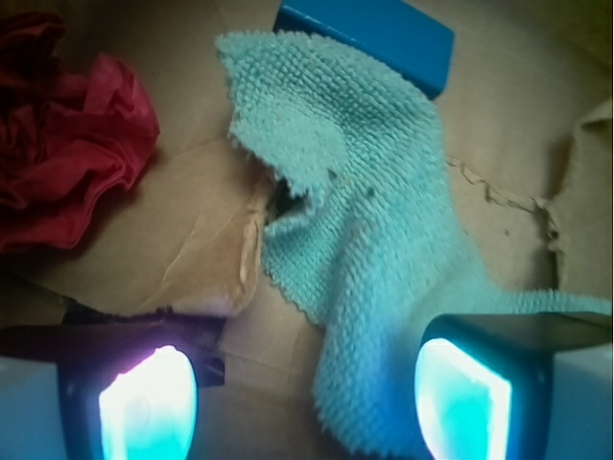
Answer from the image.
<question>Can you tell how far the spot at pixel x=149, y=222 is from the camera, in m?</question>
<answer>0.107 m</answer>
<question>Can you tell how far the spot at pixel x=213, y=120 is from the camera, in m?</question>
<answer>0.114 m</answer>
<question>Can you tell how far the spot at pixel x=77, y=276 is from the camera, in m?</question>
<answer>0.103 m</answer>
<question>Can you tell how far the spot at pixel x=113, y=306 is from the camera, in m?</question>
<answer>0.102 m</answer>
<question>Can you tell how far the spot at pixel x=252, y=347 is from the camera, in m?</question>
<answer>0.105 m</answer>
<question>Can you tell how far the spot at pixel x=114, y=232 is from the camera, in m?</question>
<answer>0.105 m</answer>
